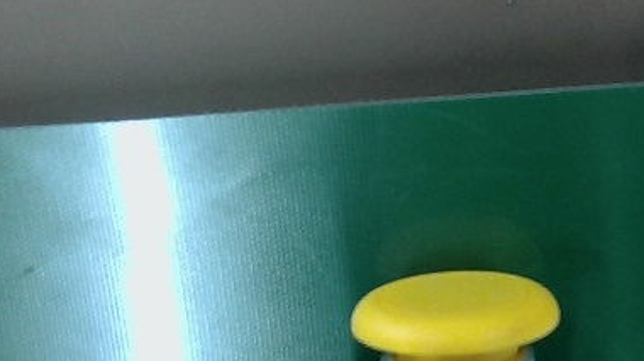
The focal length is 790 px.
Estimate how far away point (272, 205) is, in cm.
17.1
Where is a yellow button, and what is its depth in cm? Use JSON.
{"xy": [461, 322], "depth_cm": 14.7}
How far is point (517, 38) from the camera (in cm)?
23.0
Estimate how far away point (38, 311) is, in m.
0.177
